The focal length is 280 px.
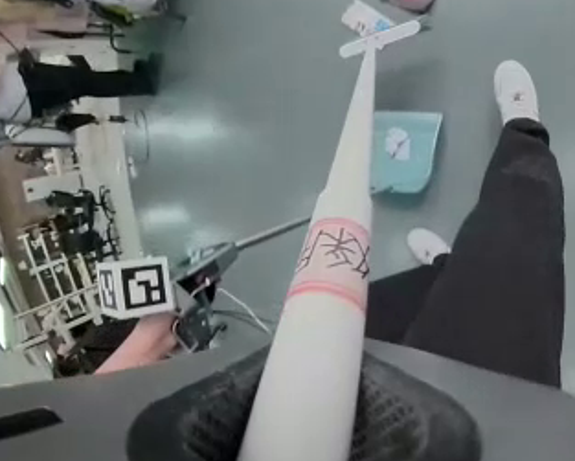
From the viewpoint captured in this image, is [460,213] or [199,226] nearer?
[460,213]

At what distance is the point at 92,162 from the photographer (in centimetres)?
492.1

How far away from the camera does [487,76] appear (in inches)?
23.99

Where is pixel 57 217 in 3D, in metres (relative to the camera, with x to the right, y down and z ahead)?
(-4.762, -0.133, 4.905)

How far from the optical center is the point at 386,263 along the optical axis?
3.499 ft

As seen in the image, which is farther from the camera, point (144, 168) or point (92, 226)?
point (92, 226)

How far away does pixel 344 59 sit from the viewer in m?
0.886

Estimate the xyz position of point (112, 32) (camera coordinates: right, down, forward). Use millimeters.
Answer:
(-1655, -1763, 1945)

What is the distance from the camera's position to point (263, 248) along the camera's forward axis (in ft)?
5.127

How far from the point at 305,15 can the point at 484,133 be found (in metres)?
0.816

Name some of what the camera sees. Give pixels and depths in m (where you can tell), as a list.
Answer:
- white broom handle (326, 329)
- card (360, 15): 0.780 m

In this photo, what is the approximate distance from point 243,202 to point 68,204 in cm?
492.2

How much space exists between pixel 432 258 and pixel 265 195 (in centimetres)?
85.3

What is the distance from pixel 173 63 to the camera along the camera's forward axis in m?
1.633

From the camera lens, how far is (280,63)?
107.8 centimetres

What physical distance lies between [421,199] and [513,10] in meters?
0.664

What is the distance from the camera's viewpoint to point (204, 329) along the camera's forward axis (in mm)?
405

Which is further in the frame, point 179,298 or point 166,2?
point 166,2
